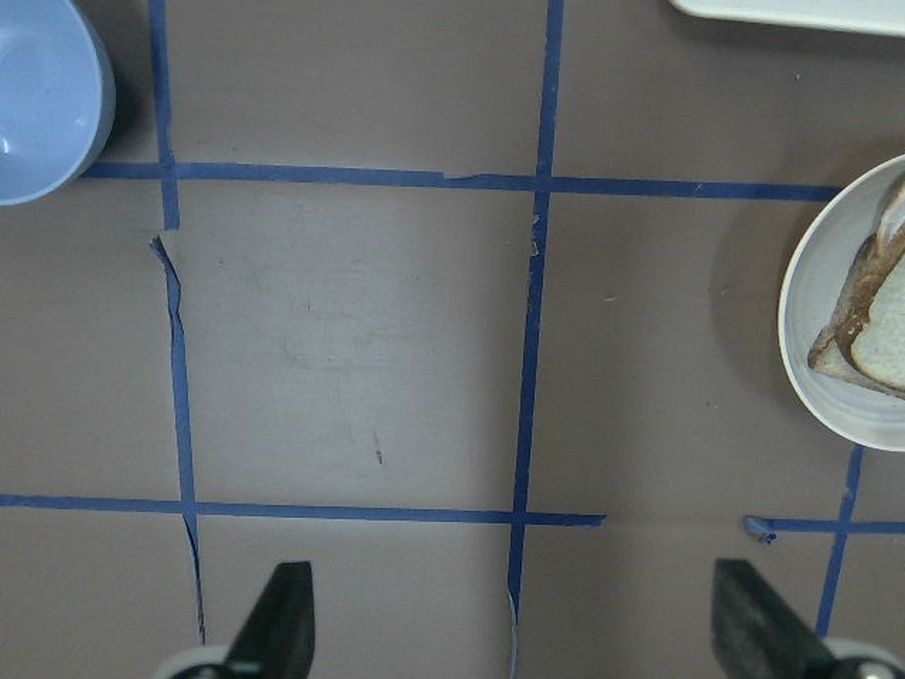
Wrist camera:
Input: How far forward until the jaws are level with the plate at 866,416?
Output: About 29.1 cm, forward only.
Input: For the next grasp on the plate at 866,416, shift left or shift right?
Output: Right, as far as I can tell.
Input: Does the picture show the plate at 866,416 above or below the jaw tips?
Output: In the picture, the plate at 866,416 is above the jaw tips.
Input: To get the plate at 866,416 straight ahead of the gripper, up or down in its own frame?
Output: It's down.
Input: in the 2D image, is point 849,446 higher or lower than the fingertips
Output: In the 2D image, point 849,446 appears higher than the fingertips.
